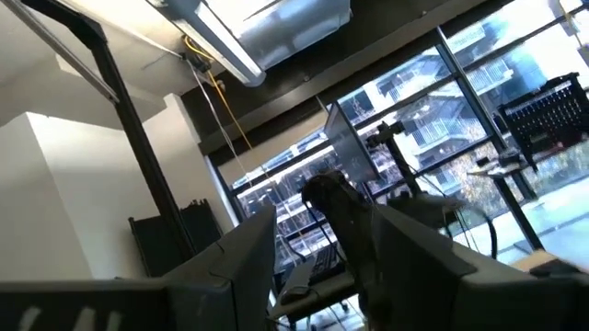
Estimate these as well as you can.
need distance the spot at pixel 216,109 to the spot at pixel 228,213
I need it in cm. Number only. 130.8
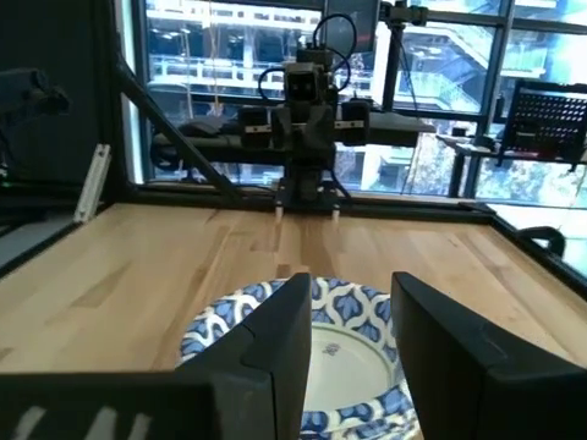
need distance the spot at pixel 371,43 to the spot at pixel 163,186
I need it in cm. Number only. 66.3
